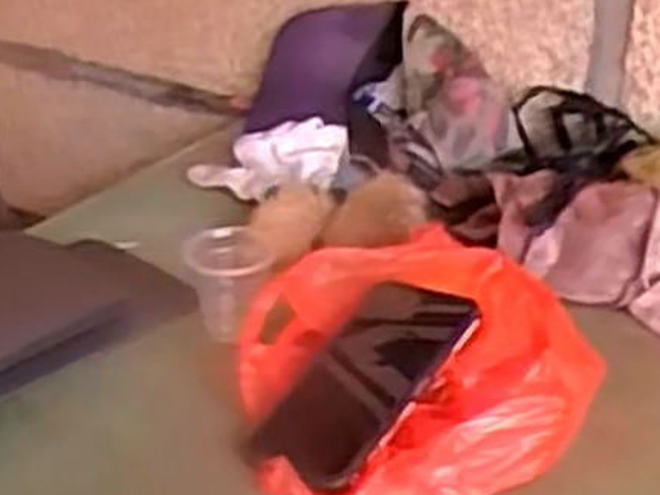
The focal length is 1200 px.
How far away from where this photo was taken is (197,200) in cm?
101.7

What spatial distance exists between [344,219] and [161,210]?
0.538 feet

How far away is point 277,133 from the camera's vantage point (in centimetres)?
102.9

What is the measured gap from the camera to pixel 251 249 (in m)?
0.848

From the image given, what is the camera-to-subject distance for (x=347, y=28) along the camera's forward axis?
3.671 ft

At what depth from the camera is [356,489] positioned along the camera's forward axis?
2.188 feet

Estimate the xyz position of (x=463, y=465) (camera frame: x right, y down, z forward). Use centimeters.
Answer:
(7.4, 12.2, 67.5)

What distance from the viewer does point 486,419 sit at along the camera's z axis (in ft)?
2.208

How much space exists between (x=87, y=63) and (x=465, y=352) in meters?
0.705

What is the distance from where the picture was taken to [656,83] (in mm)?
1019

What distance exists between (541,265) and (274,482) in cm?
28.1

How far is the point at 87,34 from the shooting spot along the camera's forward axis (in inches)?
50.43

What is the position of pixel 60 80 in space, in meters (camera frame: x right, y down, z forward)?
(-0.300, -0.186, 1.324)

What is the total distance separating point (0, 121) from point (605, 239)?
0.810 m

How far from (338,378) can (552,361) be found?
162 mm

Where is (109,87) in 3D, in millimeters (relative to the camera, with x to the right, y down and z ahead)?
(-242, -174, 1302)

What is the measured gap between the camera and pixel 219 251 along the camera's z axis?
83.5cm
